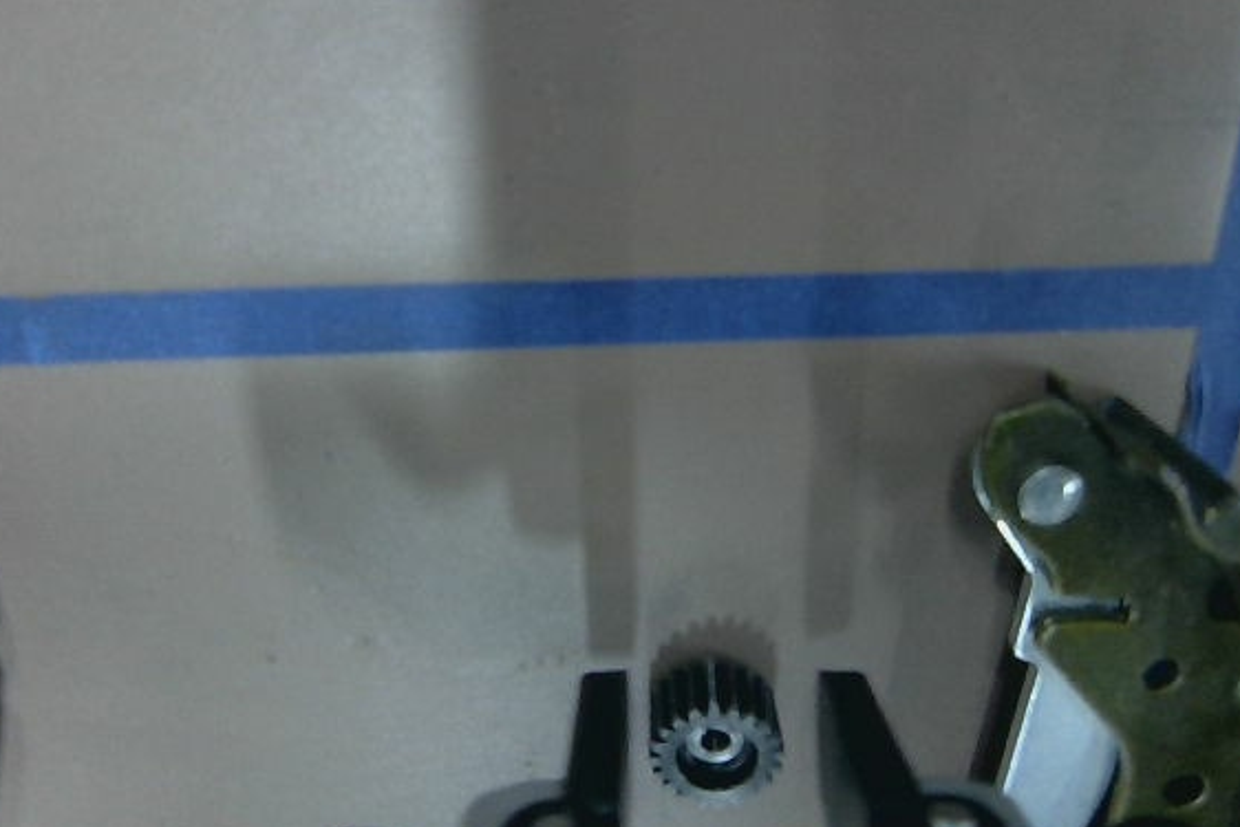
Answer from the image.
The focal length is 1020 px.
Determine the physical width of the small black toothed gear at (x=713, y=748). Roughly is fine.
2 centimetres
